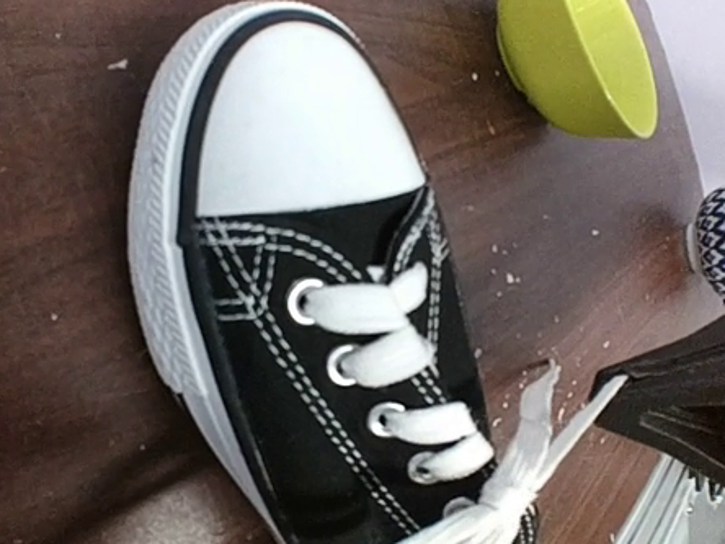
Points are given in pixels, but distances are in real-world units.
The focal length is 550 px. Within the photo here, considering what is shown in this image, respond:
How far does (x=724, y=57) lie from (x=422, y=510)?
65.6 cm

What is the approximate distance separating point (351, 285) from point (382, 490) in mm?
49

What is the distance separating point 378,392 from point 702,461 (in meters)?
0.12

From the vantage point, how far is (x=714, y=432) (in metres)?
0.15

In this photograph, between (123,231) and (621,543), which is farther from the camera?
(621,543)

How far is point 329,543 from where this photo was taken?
11.3cm

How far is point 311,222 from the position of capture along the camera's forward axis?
0.11 meters

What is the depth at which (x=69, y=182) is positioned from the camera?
113mm

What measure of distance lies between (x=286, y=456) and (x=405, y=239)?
0.06 metres

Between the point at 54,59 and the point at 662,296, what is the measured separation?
410mm

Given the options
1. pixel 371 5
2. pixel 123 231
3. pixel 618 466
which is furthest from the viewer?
pixel 618 466

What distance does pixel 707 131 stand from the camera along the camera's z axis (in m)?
0.56

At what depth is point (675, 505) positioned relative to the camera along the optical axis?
37.4 cm

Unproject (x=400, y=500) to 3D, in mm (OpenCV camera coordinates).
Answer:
(9, 54, 123)

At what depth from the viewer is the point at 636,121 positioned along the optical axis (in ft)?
0.83

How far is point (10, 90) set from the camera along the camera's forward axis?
4.12 inches

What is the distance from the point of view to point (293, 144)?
0.11m

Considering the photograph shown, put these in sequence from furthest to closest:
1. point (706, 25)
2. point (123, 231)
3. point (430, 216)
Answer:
point (706, 25) → point (430, 216) → point (123, 231)

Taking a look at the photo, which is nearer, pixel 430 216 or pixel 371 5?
pixel 430 216

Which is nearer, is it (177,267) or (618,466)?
(177,267)

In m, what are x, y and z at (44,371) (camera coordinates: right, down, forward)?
(-0.069, 0.021, 0.104)

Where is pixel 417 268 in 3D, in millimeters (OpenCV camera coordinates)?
(13, -1, 135)

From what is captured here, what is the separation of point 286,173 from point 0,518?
0.10 m
